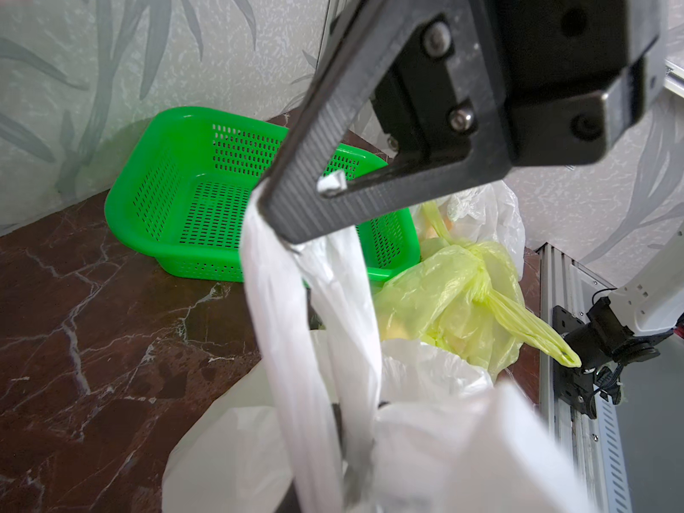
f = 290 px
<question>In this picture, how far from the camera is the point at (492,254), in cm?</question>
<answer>About 37.4 cm from the camera.</answer>
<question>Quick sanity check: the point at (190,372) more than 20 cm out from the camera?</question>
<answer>yes</answer>
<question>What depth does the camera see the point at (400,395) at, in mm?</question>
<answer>Its depth is about 148 mm.</answer>
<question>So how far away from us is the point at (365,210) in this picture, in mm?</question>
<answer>The depth is 86 mm.</answer>
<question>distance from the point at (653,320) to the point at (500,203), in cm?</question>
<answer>They're about 26.1 cm apart.</answer>
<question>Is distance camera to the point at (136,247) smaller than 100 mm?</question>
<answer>no</answer>
